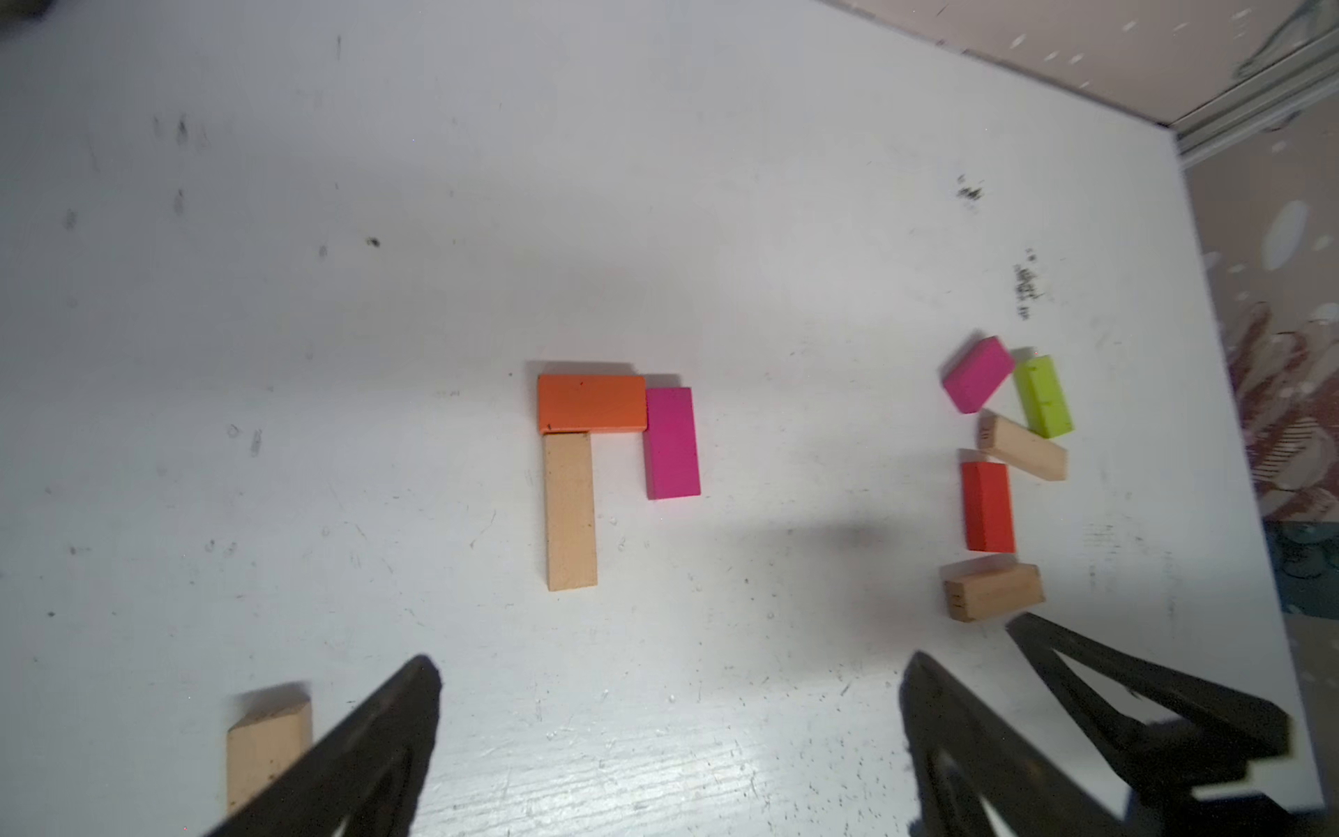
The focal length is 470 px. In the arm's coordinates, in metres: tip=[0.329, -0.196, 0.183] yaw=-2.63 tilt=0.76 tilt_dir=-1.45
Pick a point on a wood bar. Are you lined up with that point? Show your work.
Wood bar: pixel (571, 512)
Going straight down, the gripper lands at: (562, 584)
Gap right in the image ≈ 0.003 m
Gap up in the image ≈ 0.034 m
Image right, in the arm's axes = (cos(yaw), sin(yaw)) = (cos(-2.63), sin(-2.63)) = (-0.872, -0.490)
Image up, in the arm's axes = (-sin(yaw), cos(yaw)) = (0.490, -0.872)
Move = gap right × image right + gap up × image up = 0.003 × (-0.872, -0.490) + 0.034 × (0.490, -0.872) = (0.014, -0.031) m
Target = tip + move = (0.329, -0.196) + (0.014, -0.031) = (0.343, -0.227) m
Length of the move = √(0.014² + (-0.031)²) = 0.034 m
Lined up (within 0.02 m)? 0.034 ≥ 0.02, so no
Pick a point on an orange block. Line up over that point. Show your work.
Orange block: pixel (591, 402)
Going straight down, the gripper lands at: (562, 584)
Gap right in the image ≈ 0.011 m
Gap up in the image ≈ 0.090 m
Image right, in the arm's axes = (cos(yaw), sin(yaw)) = (cos(-2.63), sin(-2.63)) = (-0.872, -0.490)
Image up, in the arm's axes = (-sin(yaw), cos(yaw)) = (0.490, -0.872)
Move = gap right × image right + gap up × image up = 0.011 × (-0.872, -0.490) + 0.090 × (0.490, -0.872) = (0.035, -0.084) m
Target = tip + move = (0.329, -0.196) + (0.035, -0.084) = (0.364, -0.280) m
Length of the move = √(0.035² + (-0.084)²) = 0.091 m
Already lined up (within 0.02 m)? 0.091 ≥ 0.02, so no
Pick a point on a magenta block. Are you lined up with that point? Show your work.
Magenta block: pixel (671, 441)
Going straight down, the gripper lands at: (562, 584)
Gap right in the image ≈ 0.058 m
Gap up in the image ≈ 0.072 m
Image right, in the arm's axes = (cos(yaw), sin(yaw)) = (cos(-2.63), sin(-2.63)) = (-0.872, -0.490)
Image up, in the arm's axes = (-sin(yaw), cos(yaw)) = (0.490, -0.872)
Move = gap right × image right + gap up × image up = 0.058 × (-0.872, -0.490) + 0.072 × (0.490, -0.872) = (-0.015, -0.091) m
Target = tip + move = (0.329, -0.196) + (-0.015, -0.091) = (0.314, -0.287) m
Length of the move = √((-0.015)² + (-0.091)²) = 0.092 m
Lined up (within 0.02 m)? 0.092 ≥ 0.02, so no
